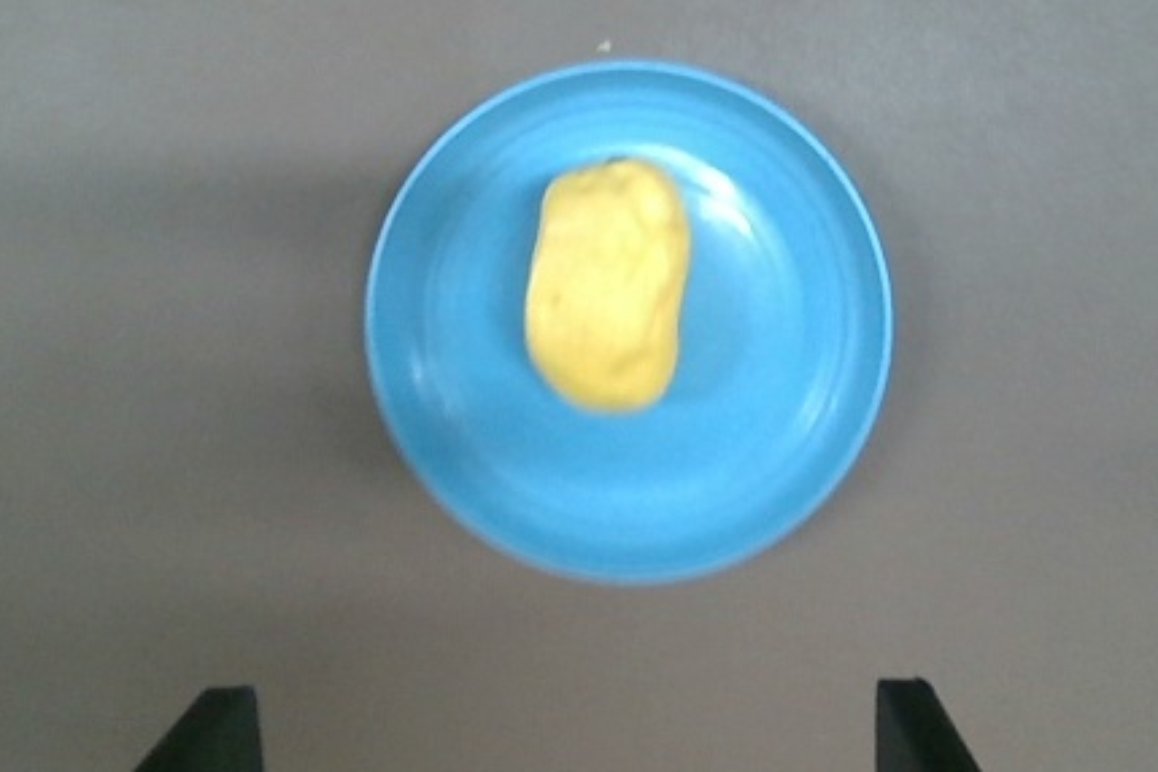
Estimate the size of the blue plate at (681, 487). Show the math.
Actual size ≈ 20.0 cm
Opposite edges: (368, 322), (892, 322)
Apparent size = 892 − 368 = 524 px
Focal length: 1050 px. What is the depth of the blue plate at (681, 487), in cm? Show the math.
Depth = focal length × actual size ÷ apparent size = 1050 × 20.0 ÷ 524 = 40.1 cm
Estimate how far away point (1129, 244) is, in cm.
39.7
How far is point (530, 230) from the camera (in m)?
0.405
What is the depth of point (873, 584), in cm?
42.5
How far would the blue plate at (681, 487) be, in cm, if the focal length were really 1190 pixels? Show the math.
Depth = focal length × actual size ÷ apparent size = 1190 × 20.0 ÷ 524 = 45.4 cm
